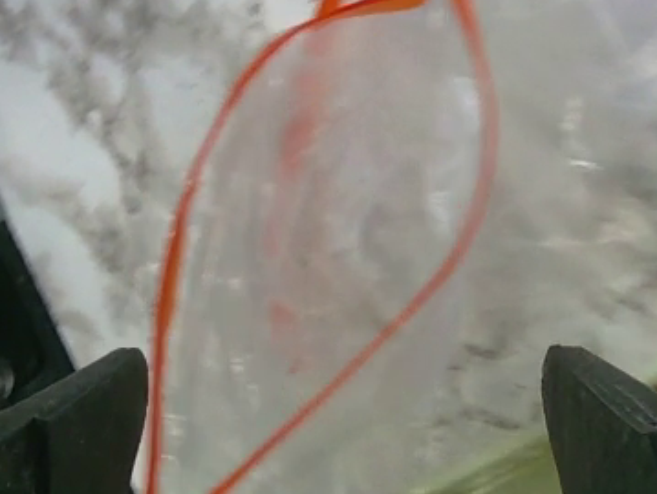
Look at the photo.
(1) What's the z-distance of the spot at pixel x=403, y=258 from the camera? Give it in centimeters. No need to be exact.
Solution: About 36 centimeters
(2) What's the range from the camera to the spot at pixel x=231, y=139? Give it in centimeters. No need to be exact.
Solution: About 41 centimeters
(3) Identify the one closer to the camera: the spot at pixel x=500, y=116 or the spot at pixel x=86, y=308.
Solution: The spot at pixel x=500, y=116
(4) Do you think the spot at pixel x=41, y=370 or the spot at pixel x=538, y=418 is closer to the camera?
Solution: The spot at pixel x=538, y=418
(5) From the camera, how far is the spot at pixel x=224, y=118? Give it in centimeters. No need to be exact.
Solution: About 42 centimeters
